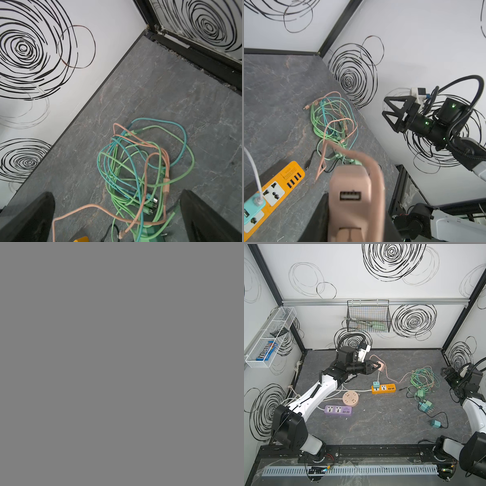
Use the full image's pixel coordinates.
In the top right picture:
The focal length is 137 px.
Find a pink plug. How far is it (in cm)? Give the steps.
Position in the image: (353, 194)
Opposite edges: (328, 192), (384, 189)
Size in the image = sqrt((384 - 328)^2 + (192 - 189)^2) = 56 px
Physical size: about 3.1 cm
Distance from the camera = focal length * physical size / size in the image = 137 * 3.1 / 56 = 7.6 cm
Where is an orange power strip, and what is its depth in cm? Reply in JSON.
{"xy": [274, 188], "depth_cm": 29.4}
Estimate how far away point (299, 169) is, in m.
0.349
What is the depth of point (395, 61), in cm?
61.5
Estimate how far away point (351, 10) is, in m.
0.621
